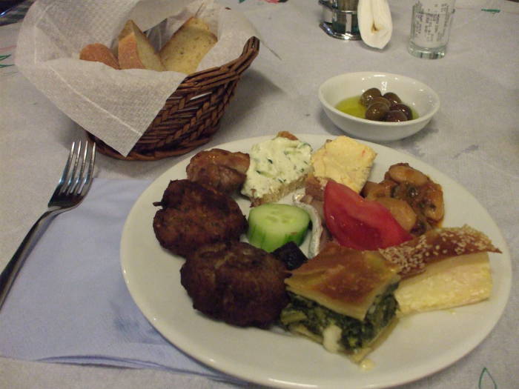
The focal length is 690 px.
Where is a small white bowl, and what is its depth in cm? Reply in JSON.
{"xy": [384, 84], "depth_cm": 64.4}
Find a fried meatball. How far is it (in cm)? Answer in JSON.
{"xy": [236, 284], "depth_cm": 39.1}
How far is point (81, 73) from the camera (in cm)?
52.1
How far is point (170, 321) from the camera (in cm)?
38.8
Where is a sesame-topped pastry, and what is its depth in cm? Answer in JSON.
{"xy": [437, 248], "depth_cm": 40.3}
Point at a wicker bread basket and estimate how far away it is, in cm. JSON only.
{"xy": [189, 112], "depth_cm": 54.8}
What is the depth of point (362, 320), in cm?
37.1
